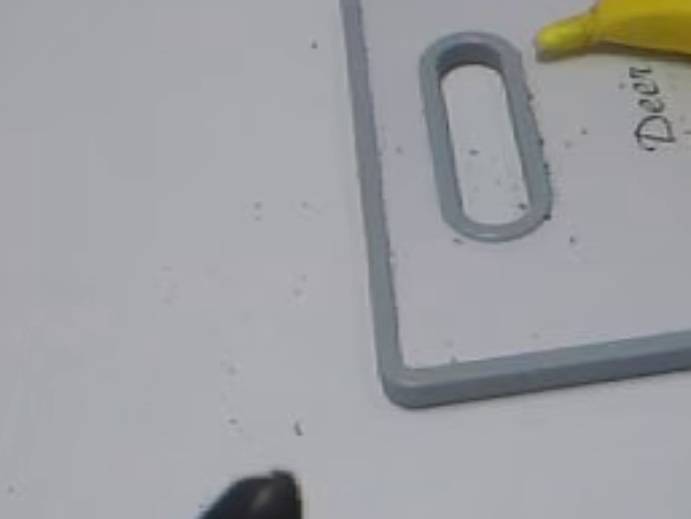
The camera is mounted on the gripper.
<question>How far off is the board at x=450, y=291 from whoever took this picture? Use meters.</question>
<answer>~0.451 meters</answer>
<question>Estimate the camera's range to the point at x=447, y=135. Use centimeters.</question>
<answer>~50.2 centimeters</answer>
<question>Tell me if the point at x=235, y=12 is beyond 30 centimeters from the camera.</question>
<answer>Yes</answer>
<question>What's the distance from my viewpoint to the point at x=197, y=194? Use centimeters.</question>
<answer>~50.1 centimeters</answer>
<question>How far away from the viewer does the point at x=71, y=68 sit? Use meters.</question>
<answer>~0.557 meters</answer>
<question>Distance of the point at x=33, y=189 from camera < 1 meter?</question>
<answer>Yes</answer>
